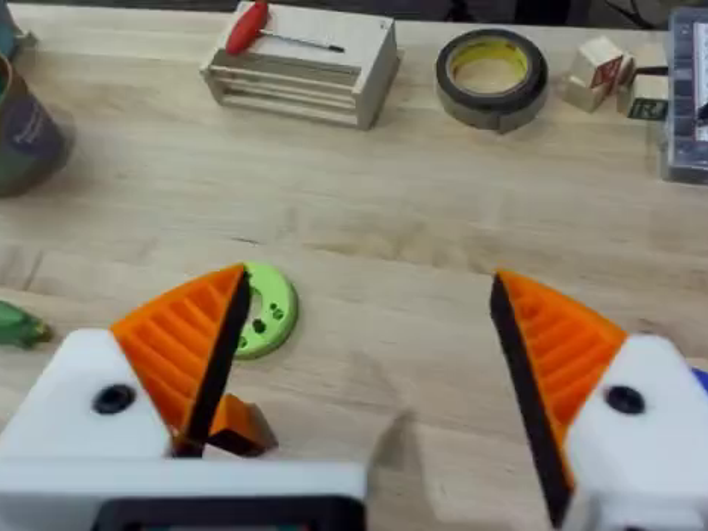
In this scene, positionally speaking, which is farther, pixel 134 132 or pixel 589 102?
pixel 134 132

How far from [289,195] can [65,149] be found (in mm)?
282

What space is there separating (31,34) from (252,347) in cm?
56.6

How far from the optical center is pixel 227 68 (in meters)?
0.568

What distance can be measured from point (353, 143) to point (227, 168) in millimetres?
135

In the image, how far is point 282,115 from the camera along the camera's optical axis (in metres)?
0.591

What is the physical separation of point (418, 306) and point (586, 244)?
158mm

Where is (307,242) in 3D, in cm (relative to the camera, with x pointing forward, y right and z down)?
(51.5, -4.4, -2.2)

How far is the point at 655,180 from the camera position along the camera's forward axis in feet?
1.608

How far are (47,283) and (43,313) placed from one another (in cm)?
3.2

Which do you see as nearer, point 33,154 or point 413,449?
point 413,449

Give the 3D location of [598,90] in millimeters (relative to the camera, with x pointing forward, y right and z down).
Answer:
(511, 232, -167)

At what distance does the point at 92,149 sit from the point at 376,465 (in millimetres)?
466

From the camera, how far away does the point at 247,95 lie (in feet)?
1.974

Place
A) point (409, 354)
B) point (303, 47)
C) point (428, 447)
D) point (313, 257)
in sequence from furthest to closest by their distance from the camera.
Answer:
1. point (303, 47)
2. point (313, 257)
3. point (409, 354)
4. point (428, 447)

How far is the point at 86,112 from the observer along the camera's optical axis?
63.9 centimetres

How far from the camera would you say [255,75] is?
1.858ft

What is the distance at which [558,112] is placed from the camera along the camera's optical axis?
21.24 inches

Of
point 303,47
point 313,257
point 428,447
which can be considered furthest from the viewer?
point 303,47

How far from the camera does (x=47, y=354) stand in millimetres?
503

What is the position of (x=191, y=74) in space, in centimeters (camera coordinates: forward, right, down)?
(64.2, -19.5, -22.9)

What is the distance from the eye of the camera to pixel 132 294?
0.518 meters

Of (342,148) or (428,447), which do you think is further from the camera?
(342,148)
